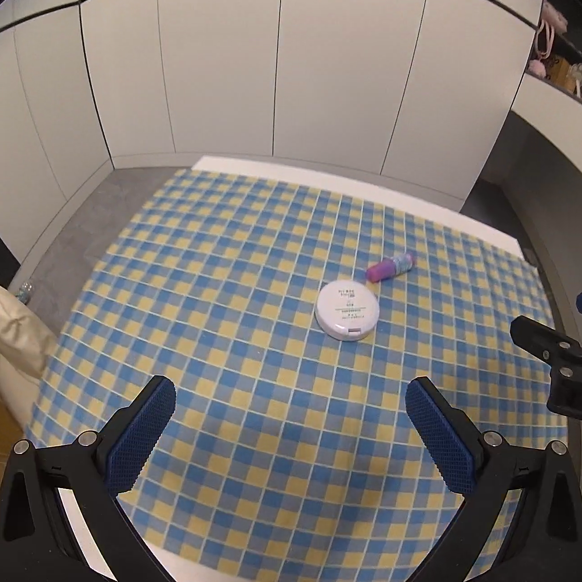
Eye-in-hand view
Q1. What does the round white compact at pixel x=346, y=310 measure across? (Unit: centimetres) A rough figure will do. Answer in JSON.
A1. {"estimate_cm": 6}

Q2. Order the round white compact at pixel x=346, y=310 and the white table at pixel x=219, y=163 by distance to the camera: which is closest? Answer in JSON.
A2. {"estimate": "round white compact"}

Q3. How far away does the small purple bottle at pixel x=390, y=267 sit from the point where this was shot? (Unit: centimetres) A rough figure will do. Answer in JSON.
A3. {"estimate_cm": 26}

